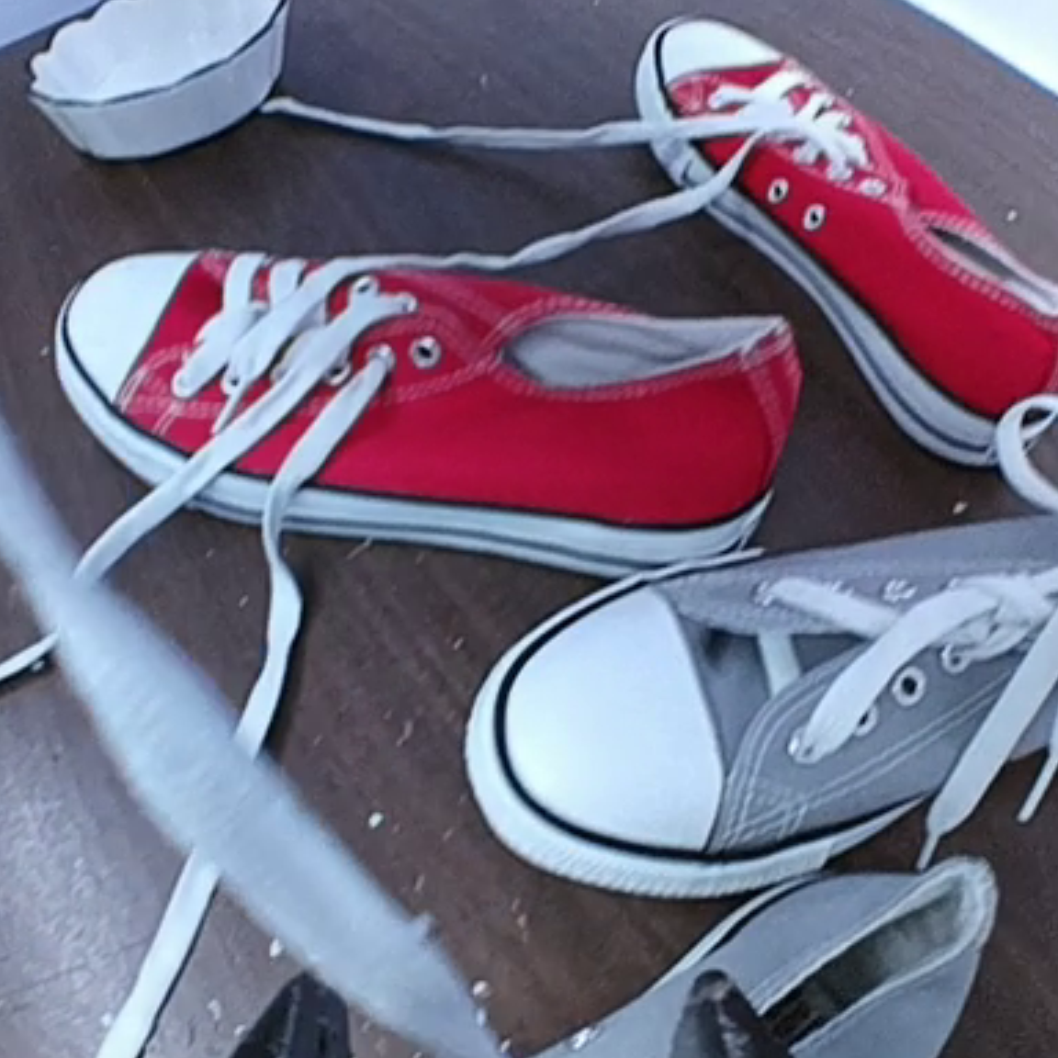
Which direction, left or right, should a viewer glance to move from the grey shoe at (720, 723) over to the red shoe at (513, 420) in this picture?

left

Scanning the picture right to left like Arabic text, which would you reach first, the grey shoe at (720, 723) or the red shoe at (513, 420)?

the grey shoe

A horizontal line sweeps up the photo from the bottom edge. Which of the grey shoe at (720, 723) or the red shoe at (513, 420) does it touch first?

the grey shoe

